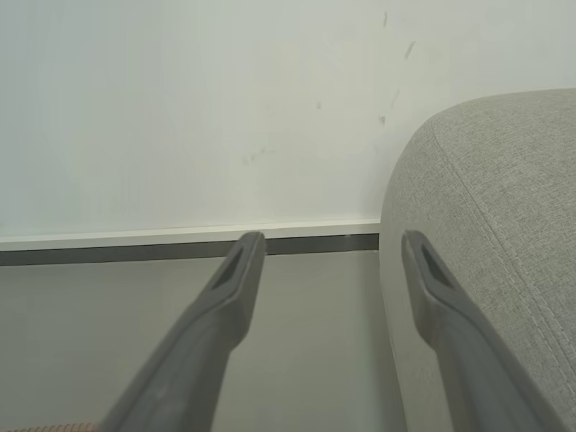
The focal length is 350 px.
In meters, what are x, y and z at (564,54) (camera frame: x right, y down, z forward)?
(0.351, -0.210, 0.389)

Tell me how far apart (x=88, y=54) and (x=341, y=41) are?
1.032 feet

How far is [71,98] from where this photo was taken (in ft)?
1.663

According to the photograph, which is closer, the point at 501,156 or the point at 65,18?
the point at 501,156

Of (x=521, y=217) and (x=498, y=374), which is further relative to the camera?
(x=521, y=217)

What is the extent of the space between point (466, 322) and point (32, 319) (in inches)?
28.04

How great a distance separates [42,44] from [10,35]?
38mm

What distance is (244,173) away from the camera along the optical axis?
1.786 feet

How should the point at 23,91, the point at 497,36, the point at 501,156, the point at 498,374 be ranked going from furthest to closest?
the point at 23,91 > the point at 497,36 > the point at 501,156 > the point at 498,374

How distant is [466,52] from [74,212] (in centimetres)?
64.4

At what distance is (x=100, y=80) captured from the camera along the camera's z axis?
1.602 feet

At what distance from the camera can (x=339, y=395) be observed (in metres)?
0.428

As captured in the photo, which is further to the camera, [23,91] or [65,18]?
[23,91]

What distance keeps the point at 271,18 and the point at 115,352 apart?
504 millimetres

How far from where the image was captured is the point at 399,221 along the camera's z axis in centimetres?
31.3

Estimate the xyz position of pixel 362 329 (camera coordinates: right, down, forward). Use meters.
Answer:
(0.110, 0.170, 0.493)

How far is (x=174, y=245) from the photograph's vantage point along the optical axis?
642 mm

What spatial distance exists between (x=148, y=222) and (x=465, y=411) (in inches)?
24.56

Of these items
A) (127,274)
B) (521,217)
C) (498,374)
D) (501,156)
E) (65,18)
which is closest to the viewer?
(498,374)

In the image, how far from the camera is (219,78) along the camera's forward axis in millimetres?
467

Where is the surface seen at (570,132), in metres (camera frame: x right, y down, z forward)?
(0.197, -0.060, 0.212)

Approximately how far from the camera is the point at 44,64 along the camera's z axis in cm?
48.4

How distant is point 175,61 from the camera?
1.518 ft
